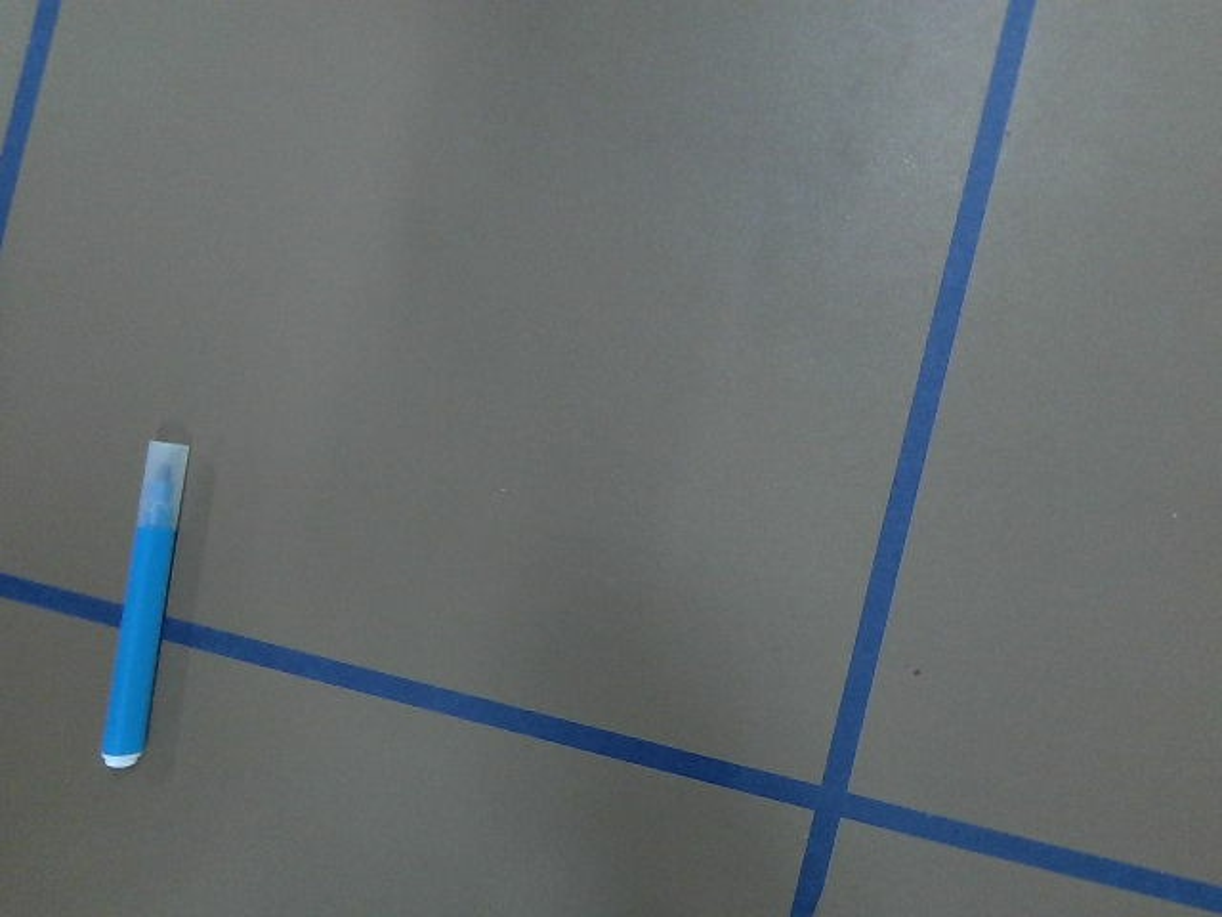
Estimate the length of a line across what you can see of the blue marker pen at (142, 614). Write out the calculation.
True size ~ 13.1 cm
Endpoints: (120, 766), (169, 443)
Size in the image = sqrt((169 - 120)**2 + (766 - 443)**2) = 327 px
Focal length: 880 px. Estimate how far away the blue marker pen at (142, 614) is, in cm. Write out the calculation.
Distance = focal length * true size / size in the image = 880 * 13.1 / 327 = 35.3 cm
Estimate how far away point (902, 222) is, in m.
0.352
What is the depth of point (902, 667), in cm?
34.5
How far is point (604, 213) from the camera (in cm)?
36.0
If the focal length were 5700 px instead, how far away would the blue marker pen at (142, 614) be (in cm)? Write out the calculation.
Distance = focal length * true size / size in the image = 5700 * 13.1 / 327 = 228.3 cm
